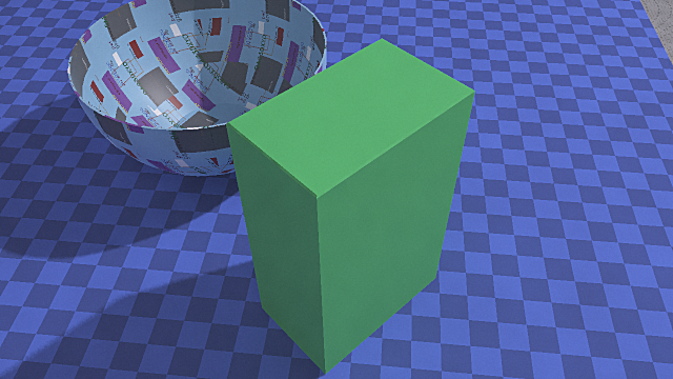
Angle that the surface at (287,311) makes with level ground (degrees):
90
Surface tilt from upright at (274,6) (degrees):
5
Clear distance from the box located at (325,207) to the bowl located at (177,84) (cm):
6.0
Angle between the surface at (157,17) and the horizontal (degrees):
82
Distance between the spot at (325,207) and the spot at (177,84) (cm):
30.2
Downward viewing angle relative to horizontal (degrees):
47
